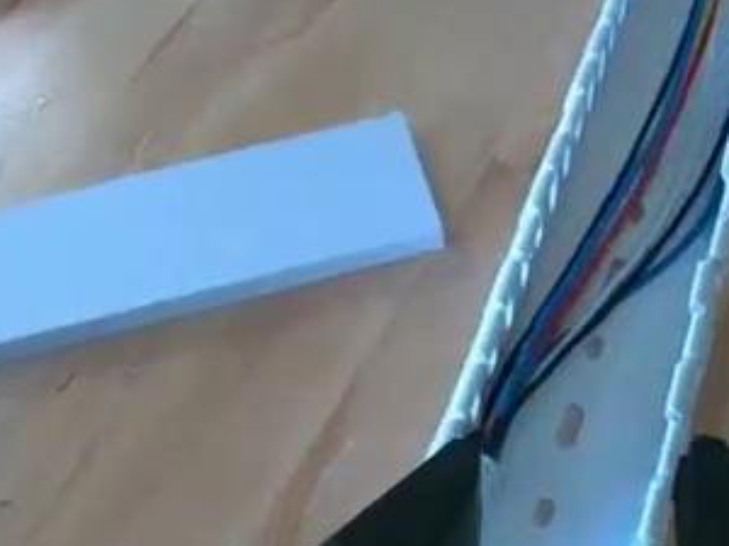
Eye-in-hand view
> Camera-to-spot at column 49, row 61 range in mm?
321
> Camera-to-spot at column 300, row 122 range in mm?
288
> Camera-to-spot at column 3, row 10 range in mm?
340
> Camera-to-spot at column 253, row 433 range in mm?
225
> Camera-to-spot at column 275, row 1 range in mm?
324
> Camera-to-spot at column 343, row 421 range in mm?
223
